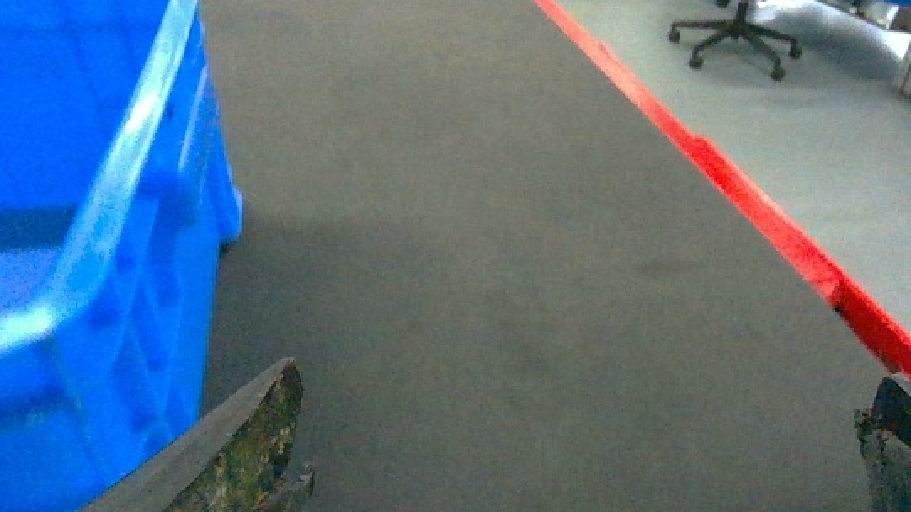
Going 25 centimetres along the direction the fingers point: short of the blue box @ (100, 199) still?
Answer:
no
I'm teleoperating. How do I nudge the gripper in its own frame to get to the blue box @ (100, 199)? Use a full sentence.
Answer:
Shift 14.7 centimetres to the left, 3.4 centimetres down and 12.2 centimetres forward.
